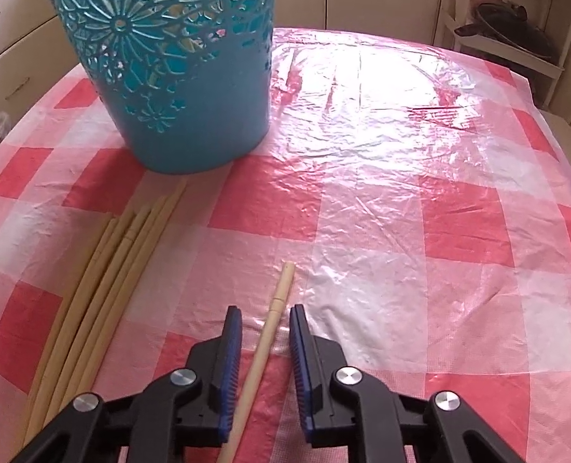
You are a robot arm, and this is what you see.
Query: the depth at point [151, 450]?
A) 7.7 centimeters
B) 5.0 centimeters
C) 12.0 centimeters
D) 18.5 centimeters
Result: B
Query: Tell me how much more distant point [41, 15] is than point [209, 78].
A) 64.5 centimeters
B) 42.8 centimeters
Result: A
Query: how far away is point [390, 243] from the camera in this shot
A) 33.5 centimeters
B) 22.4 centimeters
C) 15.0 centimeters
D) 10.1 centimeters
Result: C
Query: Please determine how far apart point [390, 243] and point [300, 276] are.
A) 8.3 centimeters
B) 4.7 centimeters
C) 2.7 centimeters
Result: B
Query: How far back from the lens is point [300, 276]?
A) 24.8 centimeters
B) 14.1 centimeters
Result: B
